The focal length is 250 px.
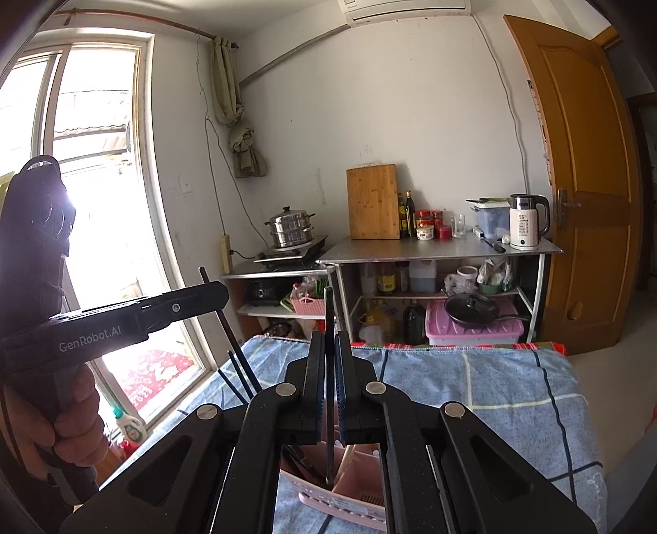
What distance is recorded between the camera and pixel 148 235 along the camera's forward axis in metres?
1.15

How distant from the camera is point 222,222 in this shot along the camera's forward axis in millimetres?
1467

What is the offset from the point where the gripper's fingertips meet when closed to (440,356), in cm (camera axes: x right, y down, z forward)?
(23.2, 12.8, 33.4)

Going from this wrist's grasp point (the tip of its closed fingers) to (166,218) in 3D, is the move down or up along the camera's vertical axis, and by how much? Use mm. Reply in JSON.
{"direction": "up", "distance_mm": 340}

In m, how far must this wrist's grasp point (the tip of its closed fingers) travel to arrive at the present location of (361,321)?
1.41

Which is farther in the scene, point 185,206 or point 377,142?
point 377,142

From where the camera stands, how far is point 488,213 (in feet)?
3.51

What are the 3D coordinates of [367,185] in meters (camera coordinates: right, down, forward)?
(0.243, -0.541, 1.428)

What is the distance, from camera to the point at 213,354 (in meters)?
1.40

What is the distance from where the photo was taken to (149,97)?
877 mm

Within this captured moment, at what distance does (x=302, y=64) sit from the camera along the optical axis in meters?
1.28

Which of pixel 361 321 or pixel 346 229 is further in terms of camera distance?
pixel 346 229

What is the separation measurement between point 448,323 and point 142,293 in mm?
4004

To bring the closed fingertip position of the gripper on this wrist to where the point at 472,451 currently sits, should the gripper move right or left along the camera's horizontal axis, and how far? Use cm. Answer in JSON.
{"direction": "right", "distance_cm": 3.7}

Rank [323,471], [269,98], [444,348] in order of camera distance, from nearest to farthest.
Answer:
[323,471]
[444,348]
[269,98]

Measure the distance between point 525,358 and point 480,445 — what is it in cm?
48.5

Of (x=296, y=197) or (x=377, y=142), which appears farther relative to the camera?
(x=296, y=197)

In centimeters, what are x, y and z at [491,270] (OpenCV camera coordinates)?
(93.4, -3.1, 121.5)

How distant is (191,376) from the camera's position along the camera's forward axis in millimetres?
1414

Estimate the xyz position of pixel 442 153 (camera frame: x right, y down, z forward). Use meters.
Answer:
(0.665, -0.708, 1.230)

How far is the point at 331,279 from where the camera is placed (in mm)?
1244

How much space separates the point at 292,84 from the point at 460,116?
111.2cm

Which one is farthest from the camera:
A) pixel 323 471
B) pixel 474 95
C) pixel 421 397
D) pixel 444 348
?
pixel 474 95

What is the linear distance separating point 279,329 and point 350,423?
1.64 metres

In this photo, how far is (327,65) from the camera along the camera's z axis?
1.24 meters

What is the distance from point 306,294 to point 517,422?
3.853 ft

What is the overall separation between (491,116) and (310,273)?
1407 mm
